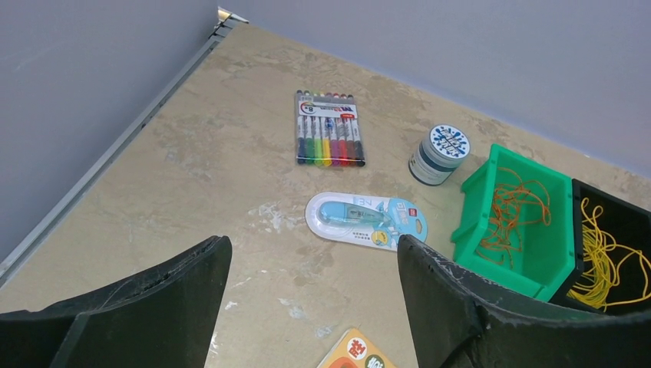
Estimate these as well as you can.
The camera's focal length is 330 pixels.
the green bin near x=546, y=260 z-depth (centimetres):
41.4
closer object to fingertips the orange spiral notebook near x=353, y=353 vs the marker pack near x=328, y=134:
orange spiral notebook
the small jar near x=441, y=152 approach-axis distance ahead of gripper (centimetres):
25.1
hand lateral shift for the small jar near x=441, y=152 (centimetres):
right: 15.8
the green bin near x=546, y=260 offset left or right of the gripper (centimetres):
right: 28.1
